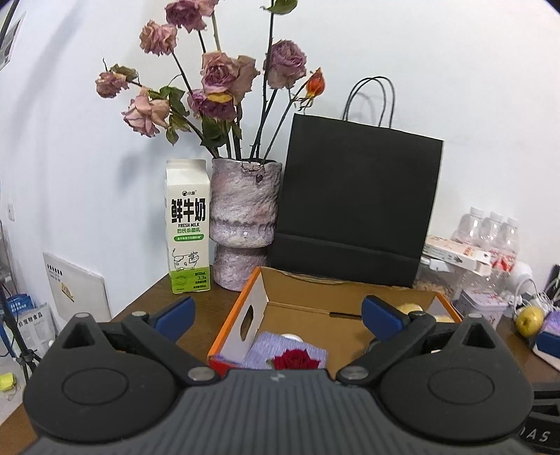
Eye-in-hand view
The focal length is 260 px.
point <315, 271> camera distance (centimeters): 44
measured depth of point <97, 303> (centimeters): 75
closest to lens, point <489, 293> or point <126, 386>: point <126, 386>
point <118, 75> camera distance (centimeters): 34
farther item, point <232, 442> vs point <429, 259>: point <429, 259>
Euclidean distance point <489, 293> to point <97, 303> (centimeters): 116
